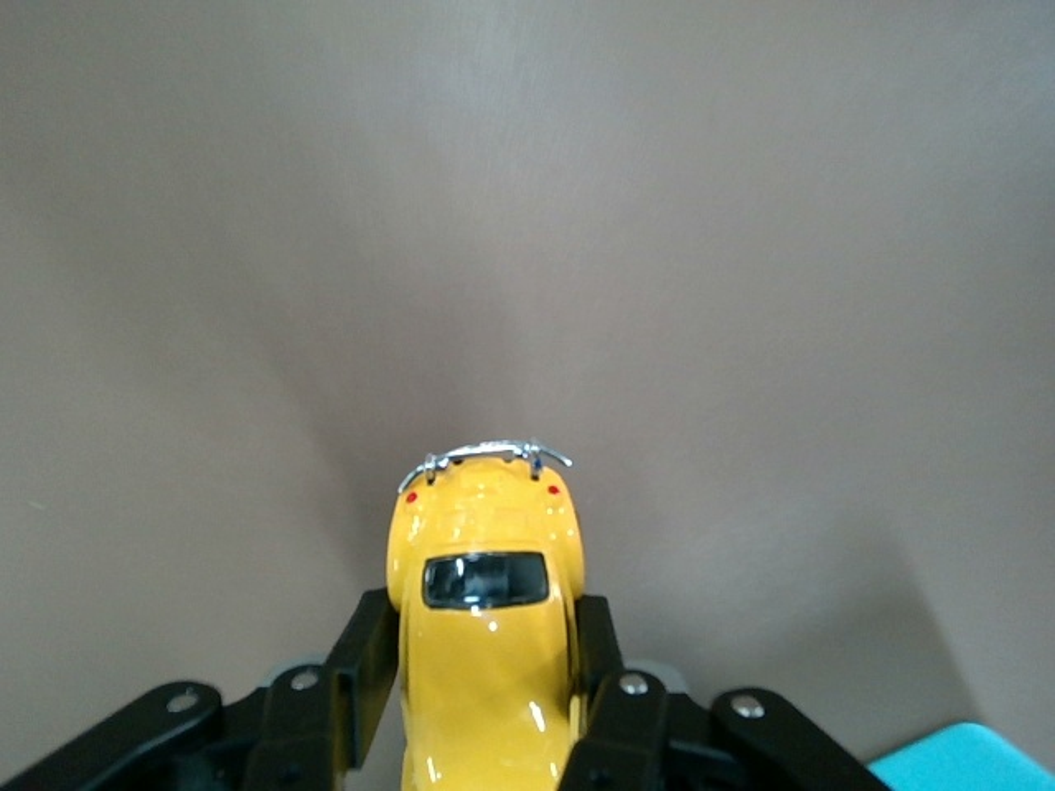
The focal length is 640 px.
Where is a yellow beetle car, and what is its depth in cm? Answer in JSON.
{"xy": [485, 572], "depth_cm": 13.8}
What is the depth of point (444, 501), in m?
0.147
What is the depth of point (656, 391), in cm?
23.1
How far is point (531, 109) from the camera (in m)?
0.219
